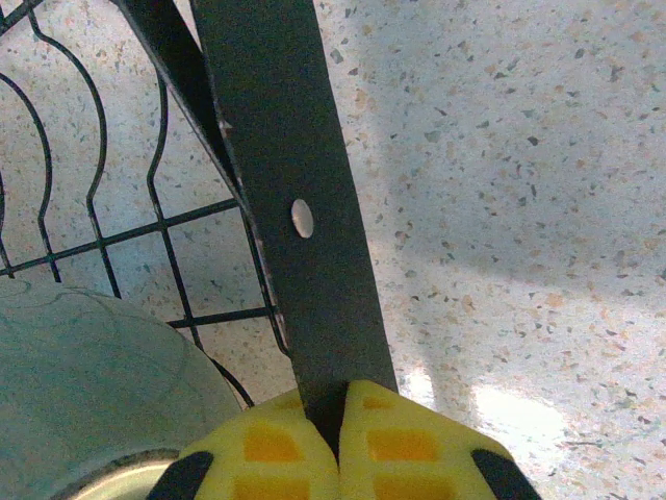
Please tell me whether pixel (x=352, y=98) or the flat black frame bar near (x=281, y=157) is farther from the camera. pixel (x=352, y=98)
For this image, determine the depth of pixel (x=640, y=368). 11.0cm
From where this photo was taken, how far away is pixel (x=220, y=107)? 6.2cm
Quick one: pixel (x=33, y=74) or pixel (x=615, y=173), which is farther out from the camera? pixel (x=33, y=74)
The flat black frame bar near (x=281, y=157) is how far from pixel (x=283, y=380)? 11.2cm
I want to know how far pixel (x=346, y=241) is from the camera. 10.1cm
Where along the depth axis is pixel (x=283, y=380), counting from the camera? 16.4cm
